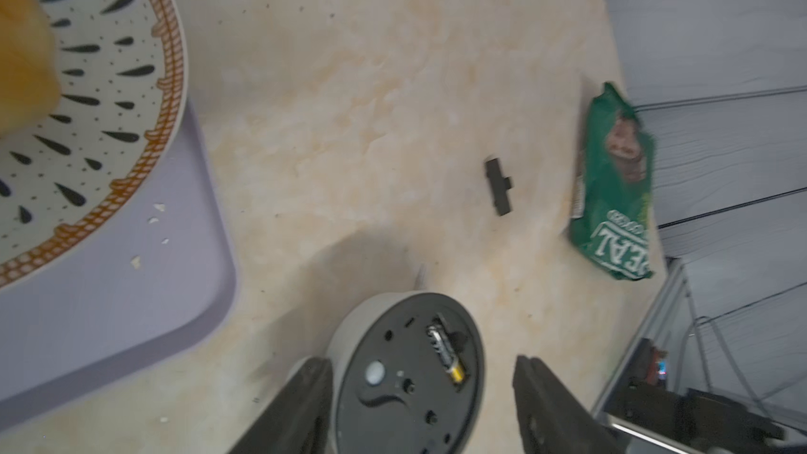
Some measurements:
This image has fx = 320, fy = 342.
[request] Report the distance the small black gold-ended battery lies ahead of the fingertips along the gripper's heading. In inches, please.
[reply] about 4 inches
